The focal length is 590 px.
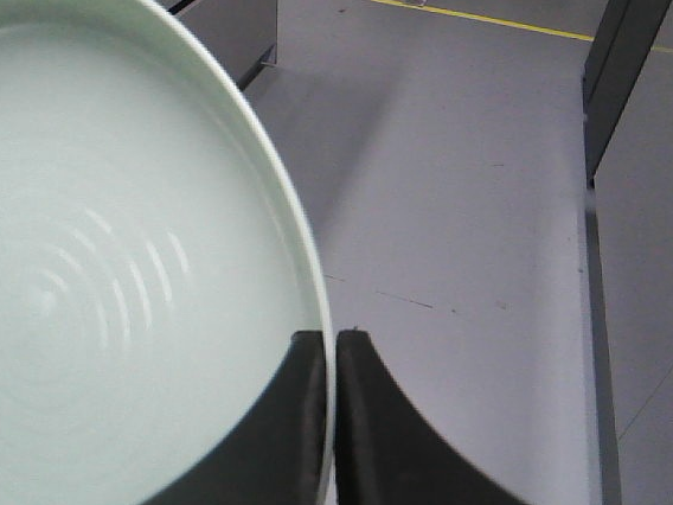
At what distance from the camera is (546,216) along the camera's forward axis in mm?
1835

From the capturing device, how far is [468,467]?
72 mm

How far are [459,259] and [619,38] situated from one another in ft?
3.469

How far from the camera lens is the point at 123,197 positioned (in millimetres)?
148

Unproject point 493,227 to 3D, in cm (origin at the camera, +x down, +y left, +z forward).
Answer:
(-7.8, -47.6, 177.6)

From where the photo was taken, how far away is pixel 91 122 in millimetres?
147

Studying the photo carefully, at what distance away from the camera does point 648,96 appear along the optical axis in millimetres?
1469

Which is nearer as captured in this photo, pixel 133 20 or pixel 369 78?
pixel 133 20

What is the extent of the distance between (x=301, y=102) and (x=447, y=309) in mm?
1128

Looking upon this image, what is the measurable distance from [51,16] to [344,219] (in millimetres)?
1613

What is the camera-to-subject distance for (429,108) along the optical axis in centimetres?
229.8

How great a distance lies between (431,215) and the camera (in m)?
1.797

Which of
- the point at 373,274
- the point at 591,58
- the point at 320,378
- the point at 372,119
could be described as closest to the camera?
the point at 320,378

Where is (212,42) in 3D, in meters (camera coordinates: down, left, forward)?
(-0.664, 0.390, 1.812)

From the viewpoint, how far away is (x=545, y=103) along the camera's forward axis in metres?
2.393

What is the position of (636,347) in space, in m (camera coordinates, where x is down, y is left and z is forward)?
(0.187, -0.589, 1.169)

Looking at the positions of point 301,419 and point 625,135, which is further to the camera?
point 625,135

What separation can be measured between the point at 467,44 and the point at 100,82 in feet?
9.493

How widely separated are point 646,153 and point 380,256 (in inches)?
27.70

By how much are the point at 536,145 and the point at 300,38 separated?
1.229 metres

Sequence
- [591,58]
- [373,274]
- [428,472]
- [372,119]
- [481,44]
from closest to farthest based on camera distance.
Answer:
[428,472]
[373,274]
[372,119]
[591,58]
[481,44]

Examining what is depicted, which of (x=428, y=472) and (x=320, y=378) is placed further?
(x=320, y=378)

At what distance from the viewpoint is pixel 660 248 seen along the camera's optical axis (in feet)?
3.815
